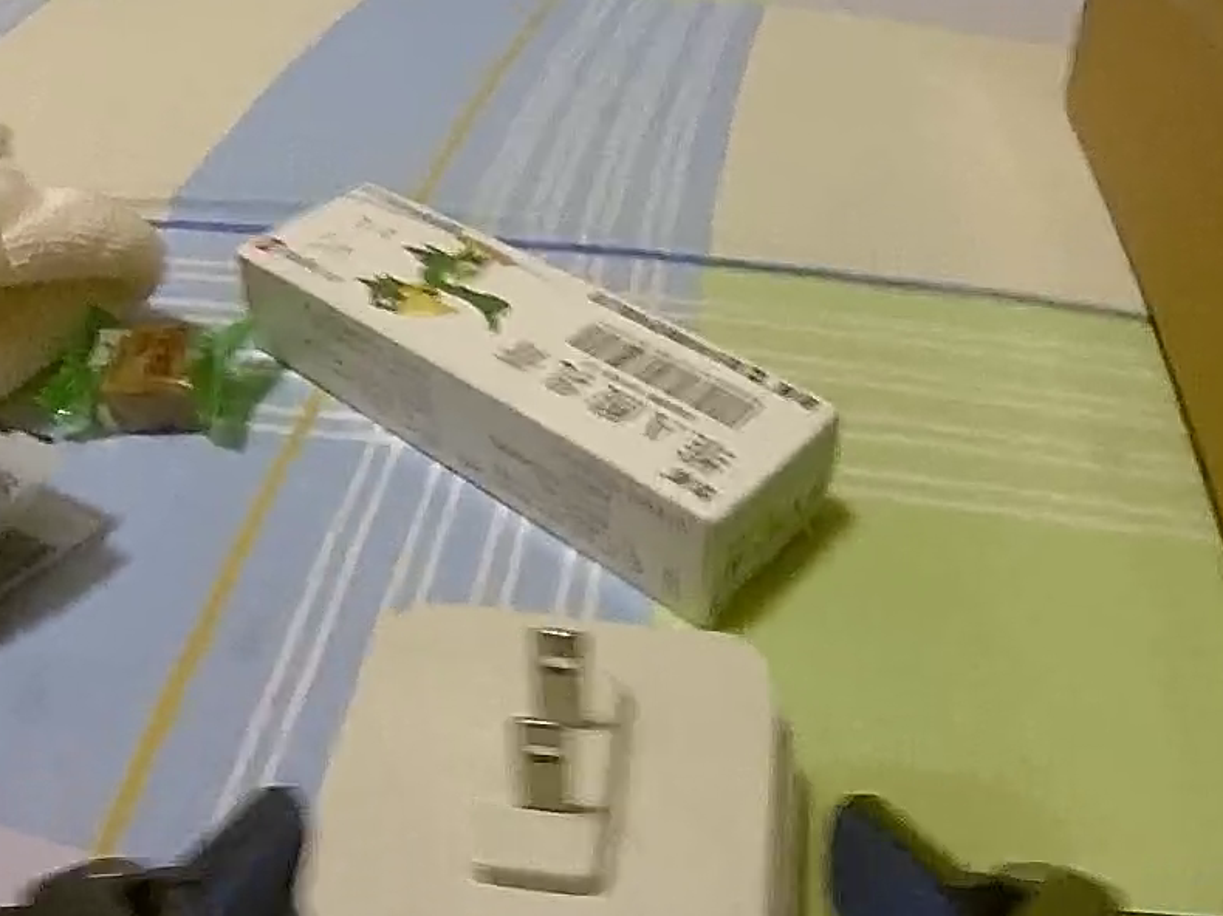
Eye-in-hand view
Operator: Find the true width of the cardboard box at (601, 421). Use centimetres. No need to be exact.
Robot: Roughly 4 centimetres.
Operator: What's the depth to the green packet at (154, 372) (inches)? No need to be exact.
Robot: Maybe 9 inches.
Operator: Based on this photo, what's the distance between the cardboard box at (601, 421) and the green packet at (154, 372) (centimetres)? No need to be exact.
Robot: I get 10 centimetres.
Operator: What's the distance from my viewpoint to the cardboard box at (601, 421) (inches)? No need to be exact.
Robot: About 8 inches.
